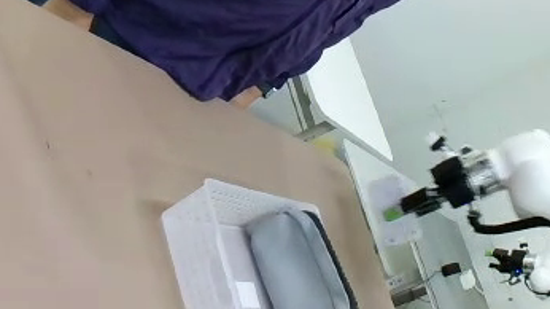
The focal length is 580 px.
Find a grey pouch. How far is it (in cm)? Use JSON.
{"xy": [309, 290], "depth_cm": 69.7}
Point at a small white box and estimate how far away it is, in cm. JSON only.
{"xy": [228, 305], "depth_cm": 55.6}
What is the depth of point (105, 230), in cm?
52.2
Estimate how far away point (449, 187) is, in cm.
107.1
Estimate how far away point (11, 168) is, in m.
0.433
